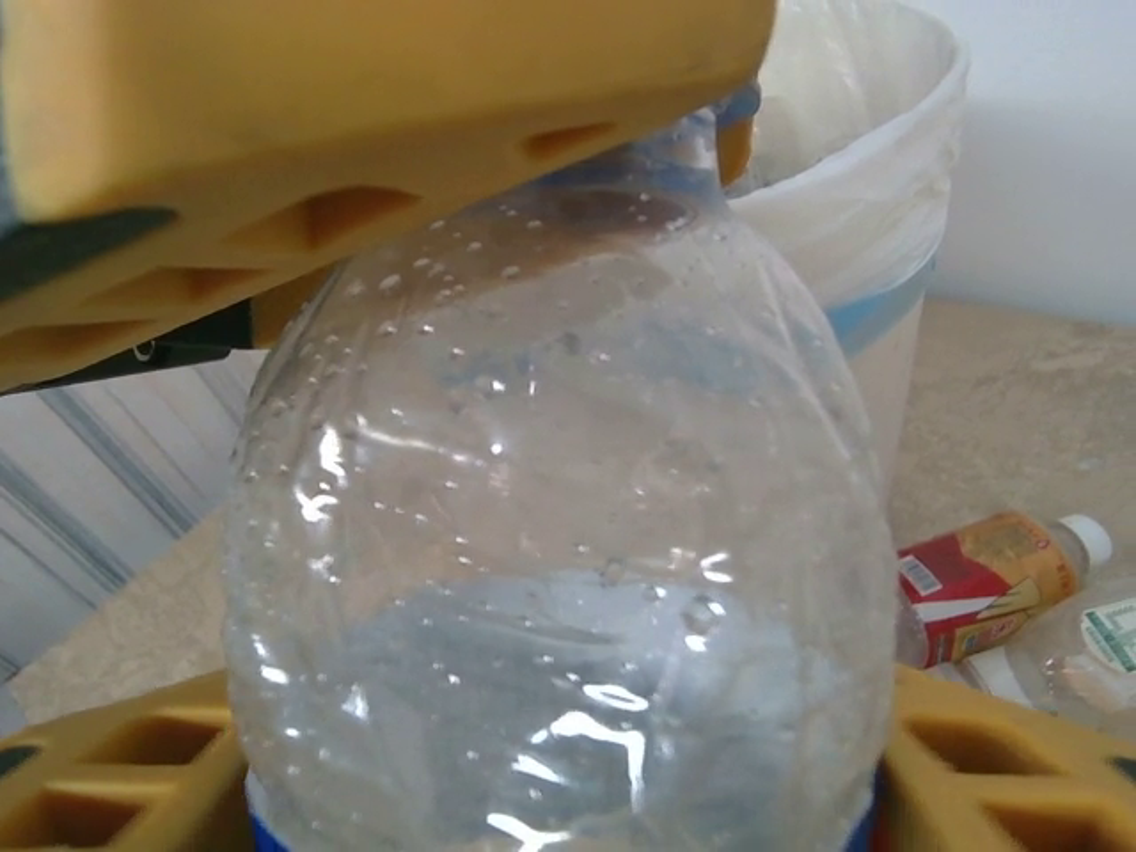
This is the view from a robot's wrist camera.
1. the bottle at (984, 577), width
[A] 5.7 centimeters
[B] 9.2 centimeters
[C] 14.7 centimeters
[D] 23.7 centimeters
A
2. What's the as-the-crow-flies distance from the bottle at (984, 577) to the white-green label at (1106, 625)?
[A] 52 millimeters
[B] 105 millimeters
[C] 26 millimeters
A
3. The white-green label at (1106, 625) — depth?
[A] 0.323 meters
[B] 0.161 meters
A
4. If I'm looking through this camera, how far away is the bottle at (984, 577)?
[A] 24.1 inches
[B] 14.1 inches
B
